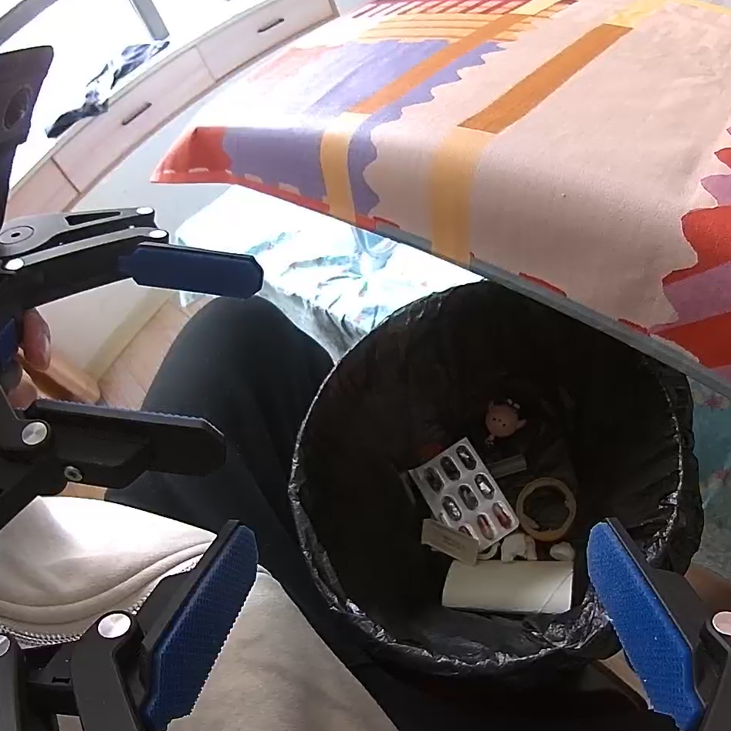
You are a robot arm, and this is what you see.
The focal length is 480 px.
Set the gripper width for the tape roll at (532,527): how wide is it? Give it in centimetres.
4.8 cm
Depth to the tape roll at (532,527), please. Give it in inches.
14.2 in
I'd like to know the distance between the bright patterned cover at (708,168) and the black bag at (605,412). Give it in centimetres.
18.2 cm
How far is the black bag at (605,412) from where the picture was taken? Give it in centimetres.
30.9 cm
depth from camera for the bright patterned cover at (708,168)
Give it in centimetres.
16.3 cm
